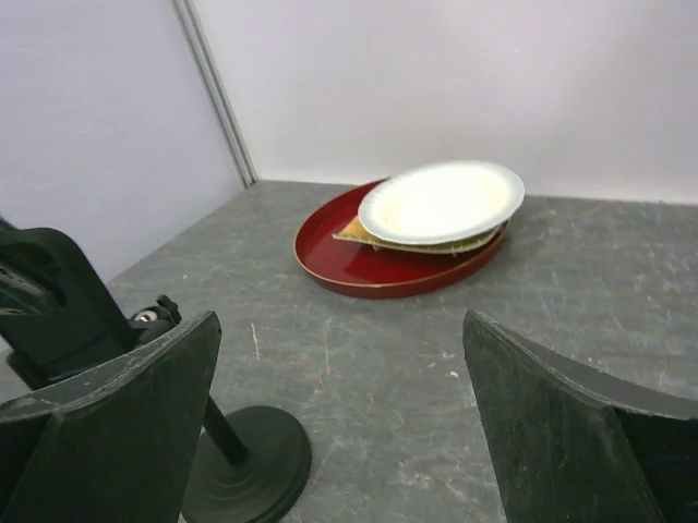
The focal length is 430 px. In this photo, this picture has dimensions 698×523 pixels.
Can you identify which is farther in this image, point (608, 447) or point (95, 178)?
point (95, 178)

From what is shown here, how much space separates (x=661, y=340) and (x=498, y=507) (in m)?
0.212

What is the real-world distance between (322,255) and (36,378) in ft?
1.346

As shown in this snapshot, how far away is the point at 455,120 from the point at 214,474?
0.576 m

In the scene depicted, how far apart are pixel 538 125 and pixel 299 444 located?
52.3 centimetres

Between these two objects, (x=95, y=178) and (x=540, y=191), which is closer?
(x=540, y=191)

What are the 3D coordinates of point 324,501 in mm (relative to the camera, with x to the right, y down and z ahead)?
(-17, 182, 321)

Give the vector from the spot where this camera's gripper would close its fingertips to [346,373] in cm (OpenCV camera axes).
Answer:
(0.1, 8.9, 27.4)

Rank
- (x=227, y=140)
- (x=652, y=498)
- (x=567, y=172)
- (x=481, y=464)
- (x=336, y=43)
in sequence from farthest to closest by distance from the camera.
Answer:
(x=227, y=140) > (x=336, y=43) > (x=567, y=172) > (x=481, y=464) > (x=652, y=498)

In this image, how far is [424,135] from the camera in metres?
0.704

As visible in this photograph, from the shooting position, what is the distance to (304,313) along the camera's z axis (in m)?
0.517

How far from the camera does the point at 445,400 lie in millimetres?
370

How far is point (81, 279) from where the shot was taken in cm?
19.2

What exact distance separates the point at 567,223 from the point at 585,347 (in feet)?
0.705

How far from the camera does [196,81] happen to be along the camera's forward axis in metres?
0.867

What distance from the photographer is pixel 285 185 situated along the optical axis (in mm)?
887

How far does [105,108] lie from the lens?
29.05 inches

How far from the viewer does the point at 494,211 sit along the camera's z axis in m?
0.501

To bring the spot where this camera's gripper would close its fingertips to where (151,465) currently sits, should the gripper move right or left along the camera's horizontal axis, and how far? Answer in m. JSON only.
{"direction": "left", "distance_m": 0.043}

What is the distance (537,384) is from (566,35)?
22.56 inches

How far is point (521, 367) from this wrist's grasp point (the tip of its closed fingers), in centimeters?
6.5

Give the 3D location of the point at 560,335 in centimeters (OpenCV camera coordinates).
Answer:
(20.1, 6.8, 39.9)

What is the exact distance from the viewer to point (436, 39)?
60.8cm

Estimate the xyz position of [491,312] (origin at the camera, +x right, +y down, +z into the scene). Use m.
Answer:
(0.151, 0.052, 0.445)

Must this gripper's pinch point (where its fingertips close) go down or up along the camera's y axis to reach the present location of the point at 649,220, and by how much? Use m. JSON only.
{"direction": "up", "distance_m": 0.071}

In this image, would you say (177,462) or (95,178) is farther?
(95,178)

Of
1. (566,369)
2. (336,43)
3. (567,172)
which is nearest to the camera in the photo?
(566,369)
